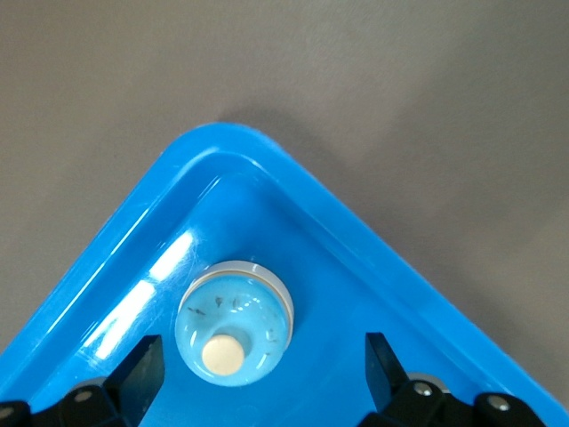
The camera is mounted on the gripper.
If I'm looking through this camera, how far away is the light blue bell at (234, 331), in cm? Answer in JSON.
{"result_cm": 16.2}

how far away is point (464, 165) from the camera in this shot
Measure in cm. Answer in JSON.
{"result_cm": 18.4}

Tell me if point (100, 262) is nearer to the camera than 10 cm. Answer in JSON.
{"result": false}

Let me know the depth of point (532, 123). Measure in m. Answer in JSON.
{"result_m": 0.179}

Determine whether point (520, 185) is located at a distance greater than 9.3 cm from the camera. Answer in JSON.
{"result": true}

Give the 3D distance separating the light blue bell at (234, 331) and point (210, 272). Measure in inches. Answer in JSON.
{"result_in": 1.5}

